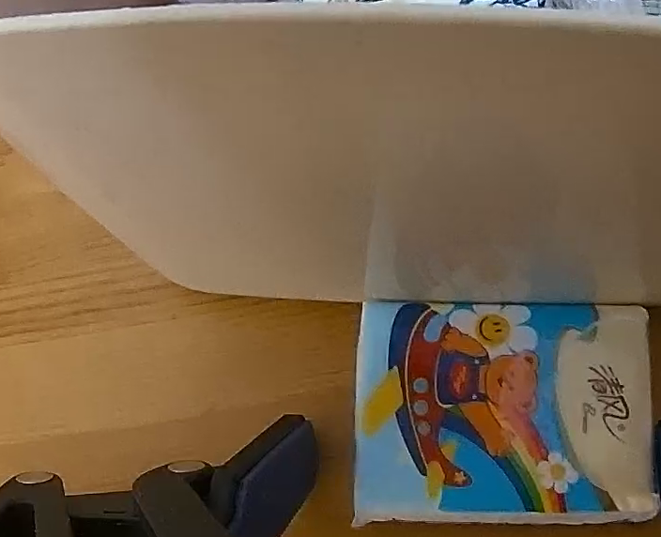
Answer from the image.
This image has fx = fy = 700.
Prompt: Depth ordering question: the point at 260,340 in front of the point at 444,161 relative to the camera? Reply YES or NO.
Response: NO

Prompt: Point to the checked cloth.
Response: I can't spot any checked cloth.

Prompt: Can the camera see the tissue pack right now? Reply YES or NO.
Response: YES

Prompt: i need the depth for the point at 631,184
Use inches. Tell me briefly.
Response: Somewhere near 3.6 inches.

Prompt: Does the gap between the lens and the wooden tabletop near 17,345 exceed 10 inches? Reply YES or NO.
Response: NO

